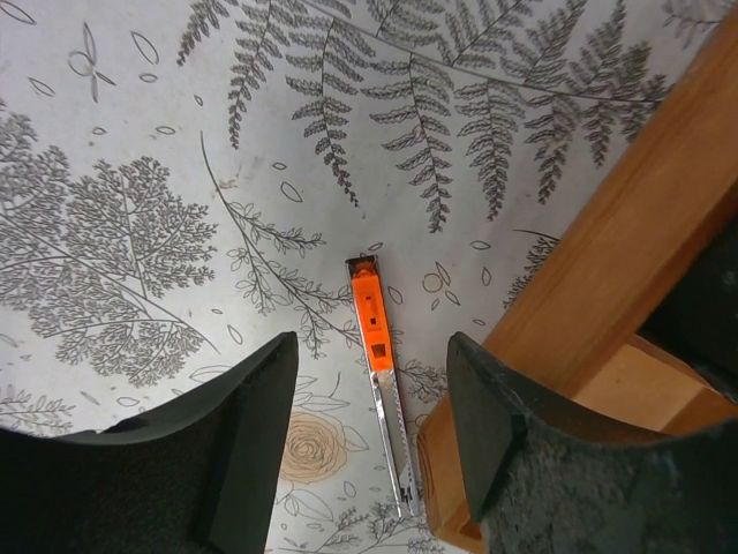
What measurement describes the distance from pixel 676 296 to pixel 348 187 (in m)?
0.099

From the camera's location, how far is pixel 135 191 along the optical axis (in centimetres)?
15.0

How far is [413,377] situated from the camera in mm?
178

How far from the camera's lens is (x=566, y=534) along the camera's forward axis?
0.062 metres

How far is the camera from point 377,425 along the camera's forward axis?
0.616 ft

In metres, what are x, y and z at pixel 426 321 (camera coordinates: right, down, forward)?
(0.020, 0.015, 0.169)

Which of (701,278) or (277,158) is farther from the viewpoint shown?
(277,158)

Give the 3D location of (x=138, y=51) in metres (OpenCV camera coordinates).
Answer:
(-0.070, -0.069, 0.134)

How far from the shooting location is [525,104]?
0.460 feet

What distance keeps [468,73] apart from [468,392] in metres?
0.095

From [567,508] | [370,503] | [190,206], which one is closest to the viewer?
[567,508]

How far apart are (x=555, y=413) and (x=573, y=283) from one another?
0.072 meters

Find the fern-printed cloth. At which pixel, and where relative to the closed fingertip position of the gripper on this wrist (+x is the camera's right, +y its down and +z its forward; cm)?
(115, 173), offset (-8.4, -5.4, -0.2)

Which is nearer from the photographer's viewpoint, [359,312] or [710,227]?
[710,227]

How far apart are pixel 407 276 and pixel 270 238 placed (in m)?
0.050

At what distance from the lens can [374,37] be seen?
0.436 ft

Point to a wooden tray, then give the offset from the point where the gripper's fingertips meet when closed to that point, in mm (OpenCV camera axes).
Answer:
[611, 232], offset (71, -33, -16)

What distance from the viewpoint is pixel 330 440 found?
0.625 feet

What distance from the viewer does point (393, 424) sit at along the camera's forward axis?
186 mm
